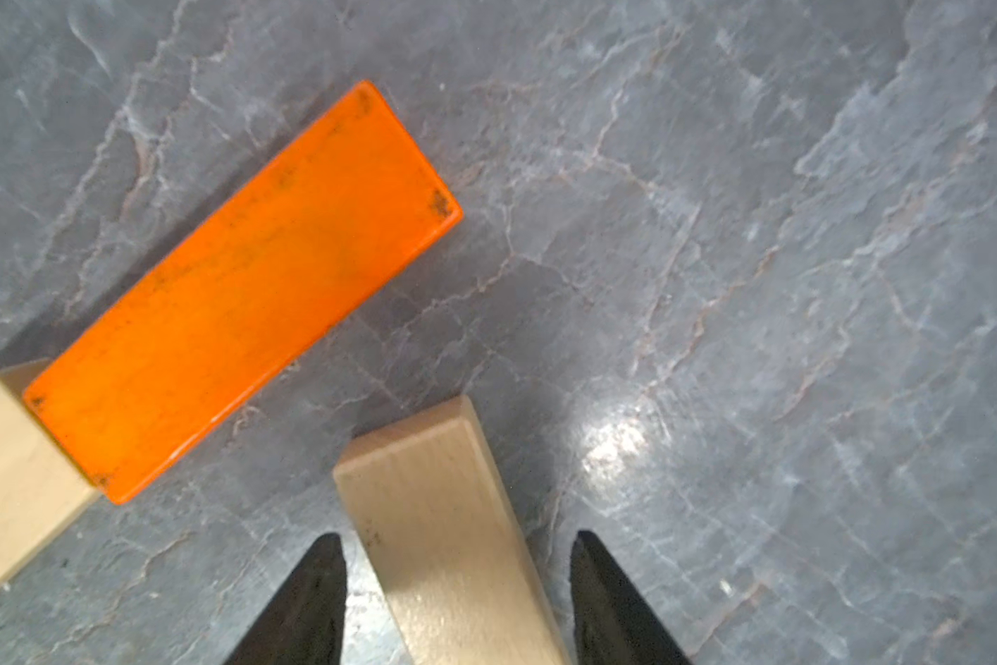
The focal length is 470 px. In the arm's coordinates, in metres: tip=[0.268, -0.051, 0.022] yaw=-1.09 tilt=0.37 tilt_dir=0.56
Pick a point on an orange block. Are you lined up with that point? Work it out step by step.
Orange block: pixel (346, 207)
Where the gripper would land: (462, 567)
Offset right in the picture: about -0.022 m
Offset up in the picture: about 0.067 m
Picture right, in the arm's axes = (cos(yaw), sin(yaw)) = (cos(-1.09), sin(-1.09)) = (0.462, -0.887)
Picture up, in the arm's axes = (-sin(yaw), cos(yaw)) = (0.887, 0.462)
Move = offset right * picture right + offset up * picture up = -0.022 * (0.462, -0.887) + 0.067 * (0.887, 0.462) = (0.049, 0.050) m
New position = tip + move = (0.268, -0.051) + (0.049, 0.050) = (0.317, -0.001) m
Distance to move = sqrt(0.049^2 + 0.050^2) = 0.070 m
Lined up (within 0.02 m)? 0.070 >= 0.02, so no
